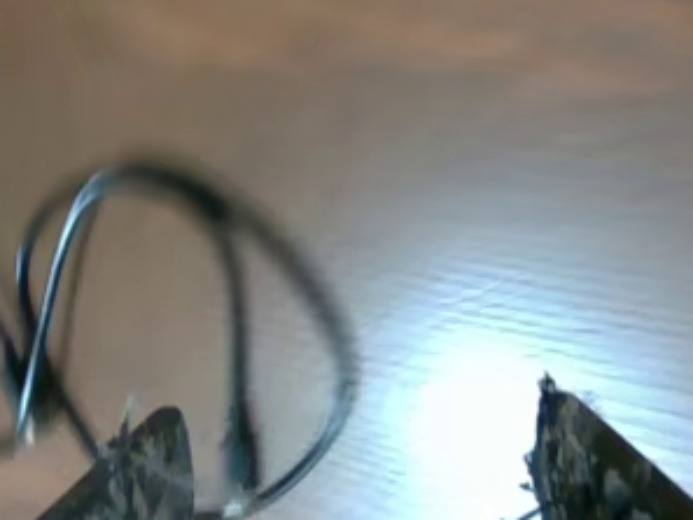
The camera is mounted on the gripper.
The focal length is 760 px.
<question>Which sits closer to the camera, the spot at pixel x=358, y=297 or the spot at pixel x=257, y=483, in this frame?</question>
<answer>The spot at pixel x=358, y=297</answer>
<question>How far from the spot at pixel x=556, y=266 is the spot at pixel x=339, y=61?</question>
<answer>About 8.6 centimeters</answer>
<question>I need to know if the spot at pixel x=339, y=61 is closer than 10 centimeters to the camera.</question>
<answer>No</answer>
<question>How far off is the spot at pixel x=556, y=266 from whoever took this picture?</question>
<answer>About 20.7 centimeters</answer>
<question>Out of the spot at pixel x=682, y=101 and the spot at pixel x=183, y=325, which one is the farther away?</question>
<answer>The spot at pixel x=183, y=325</answer>
